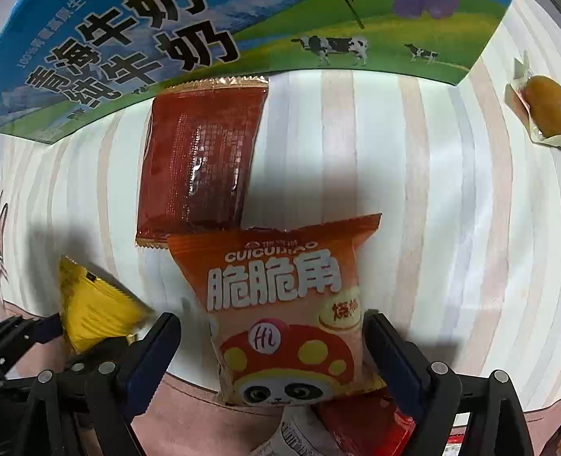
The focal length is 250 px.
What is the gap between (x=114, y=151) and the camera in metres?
0.102

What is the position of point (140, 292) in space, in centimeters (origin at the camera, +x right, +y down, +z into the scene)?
(-6.5, 2.9, 9.9)

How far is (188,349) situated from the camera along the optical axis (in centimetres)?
9.6

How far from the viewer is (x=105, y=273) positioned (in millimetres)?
103

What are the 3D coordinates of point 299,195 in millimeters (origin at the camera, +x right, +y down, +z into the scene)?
(7, -11, 87)

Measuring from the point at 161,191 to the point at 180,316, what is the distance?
0.178 feet

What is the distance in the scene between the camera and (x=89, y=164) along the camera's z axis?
106 mm

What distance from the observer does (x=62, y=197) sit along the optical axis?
0.362ft

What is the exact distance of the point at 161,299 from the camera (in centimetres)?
9.8

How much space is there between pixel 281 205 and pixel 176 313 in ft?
0.211

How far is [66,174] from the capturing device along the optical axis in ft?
0.362

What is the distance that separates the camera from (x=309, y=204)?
0.283ft

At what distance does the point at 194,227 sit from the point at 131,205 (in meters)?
0.038

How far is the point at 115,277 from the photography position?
101 millimetres

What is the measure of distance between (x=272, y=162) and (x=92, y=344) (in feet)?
0.413

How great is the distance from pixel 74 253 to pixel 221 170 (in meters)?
0.104

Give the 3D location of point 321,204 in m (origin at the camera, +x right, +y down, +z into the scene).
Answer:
(0.014, -0.008, 0.086)
